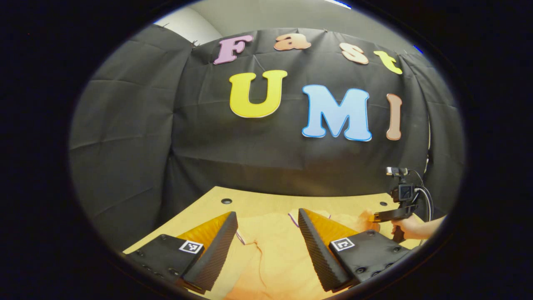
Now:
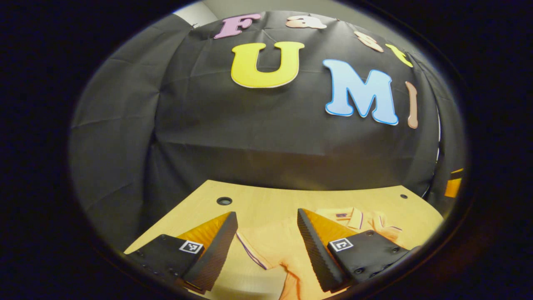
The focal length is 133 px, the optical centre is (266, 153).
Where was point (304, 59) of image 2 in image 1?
[288, 86]
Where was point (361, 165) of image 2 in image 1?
[336, 176]
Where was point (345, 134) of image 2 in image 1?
[320, 151]
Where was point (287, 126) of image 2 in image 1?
[272, 147]
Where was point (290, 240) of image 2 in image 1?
[264, 227]
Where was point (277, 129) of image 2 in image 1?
[265, 150]
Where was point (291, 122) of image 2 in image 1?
[275, 144]
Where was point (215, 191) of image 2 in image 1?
[220, 195]
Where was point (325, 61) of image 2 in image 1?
[304, 88]
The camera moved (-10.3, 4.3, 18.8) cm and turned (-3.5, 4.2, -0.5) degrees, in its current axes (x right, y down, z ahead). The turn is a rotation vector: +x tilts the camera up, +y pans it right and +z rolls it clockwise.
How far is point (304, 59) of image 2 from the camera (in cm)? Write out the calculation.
Match in image 1: (288, 86)
Lens distortion: too large to triangulate
Depth by eye ≈ 45.4 cm
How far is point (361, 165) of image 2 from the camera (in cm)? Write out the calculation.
Match in image 1: (336, 176)
Lens distortion: too large to triangulate
Depth by eye ≈ 50.3 cm
